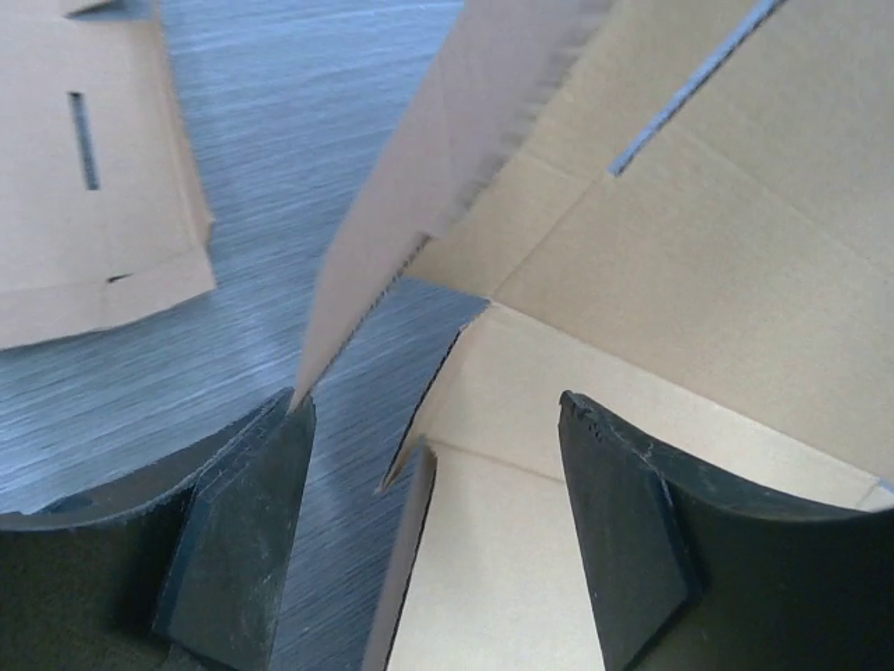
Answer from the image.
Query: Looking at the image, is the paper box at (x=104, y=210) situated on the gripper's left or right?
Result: Left
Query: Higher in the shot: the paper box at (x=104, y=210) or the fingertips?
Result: The paper box at (x=104, y=210)
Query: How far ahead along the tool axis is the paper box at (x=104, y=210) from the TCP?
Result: Roughly 0.11 m
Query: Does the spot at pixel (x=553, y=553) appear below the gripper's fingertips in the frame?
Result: Yes
